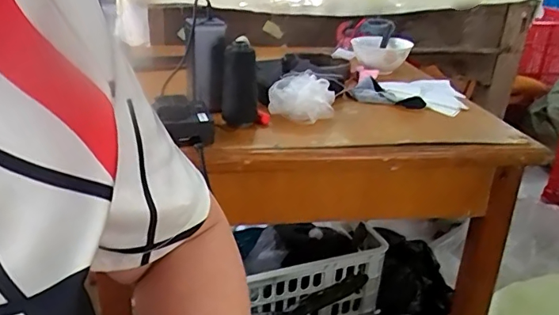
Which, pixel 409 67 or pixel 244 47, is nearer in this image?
pixel 244 47

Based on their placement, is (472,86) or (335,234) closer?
(335,234)

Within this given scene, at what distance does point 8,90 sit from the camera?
204 mm

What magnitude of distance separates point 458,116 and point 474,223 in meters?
0.164

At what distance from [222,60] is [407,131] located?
291 millimetres

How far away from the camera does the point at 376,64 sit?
934 millimetres

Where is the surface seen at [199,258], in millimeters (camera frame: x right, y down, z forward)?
(-56, 70, 340)

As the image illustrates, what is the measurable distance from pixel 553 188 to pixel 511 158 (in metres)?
1.189

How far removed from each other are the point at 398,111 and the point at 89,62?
63.4 centimetres

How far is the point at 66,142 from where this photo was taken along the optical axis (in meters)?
0.219

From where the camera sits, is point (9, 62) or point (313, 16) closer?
point (9, 62)

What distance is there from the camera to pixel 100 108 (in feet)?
0.750

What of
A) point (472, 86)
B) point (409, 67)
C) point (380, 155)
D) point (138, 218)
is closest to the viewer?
point (138, 218)

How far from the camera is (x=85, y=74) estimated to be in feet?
0.743

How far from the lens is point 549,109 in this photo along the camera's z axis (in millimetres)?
1935

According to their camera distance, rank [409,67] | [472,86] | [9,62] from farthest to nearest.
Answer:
[472,86]
[409,67]
[9,62]

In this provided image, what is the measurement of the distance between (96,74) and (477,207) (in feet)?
1.890

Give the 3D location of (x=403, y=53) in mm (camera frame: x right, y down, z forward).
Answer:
(241, -202, 954)

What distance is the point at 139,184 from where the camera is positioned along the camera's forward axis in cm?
29.8

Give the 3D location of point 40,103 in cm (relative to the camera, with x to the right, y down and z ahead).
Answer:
(-10.4, -2.4, 21.4)

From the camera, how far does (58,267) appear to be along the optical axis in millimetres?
206

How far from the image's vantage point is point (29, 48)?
0.213 meters

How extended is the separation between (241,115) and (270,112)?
0.067 meters
